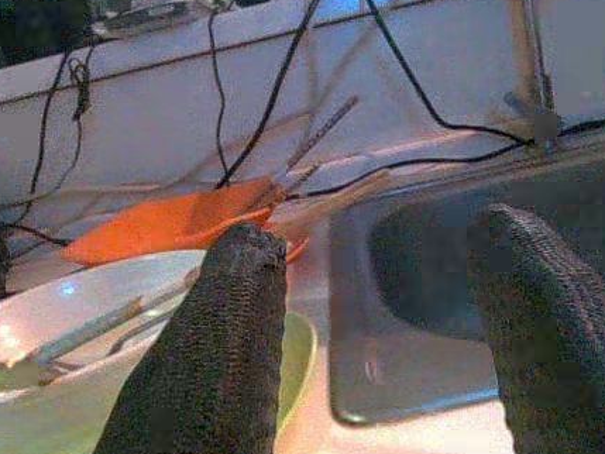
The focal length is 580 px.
More than 85 cm between the camera and the surface at x=598, y=203? (yes/no) No.
Please tell me the depth of the surface at x=65, y=447 as seen from the camera. Tell me briefly. It's roughly 23.3 cm from the lens.
is the surface at x=234, y=277 more distant from the lens than the surface at x=377, y=236
(yes/no) No.
What's the z-distance of the surface at x=176, y=72 from the camera? Tell me briefly. I'd say 64.5 cm.
How much distance separates the camera from the surface at x=114, y=50? Tell me briefly. 63.6 cm, roughly.
the depth at the surface at x=378, y=97? Tell me briefly. Depth: 65.6 cm.
Any idea how far the surface at x=114, y=50 is from the surface at x=378, y=97? Tell me briefly. About 30.2 cm, straight-line.
What is the distance between the surface at x=176, y=72 and the surface at x=598, y=203, measured point to point? Tell me briefly. About 48.9 cm.
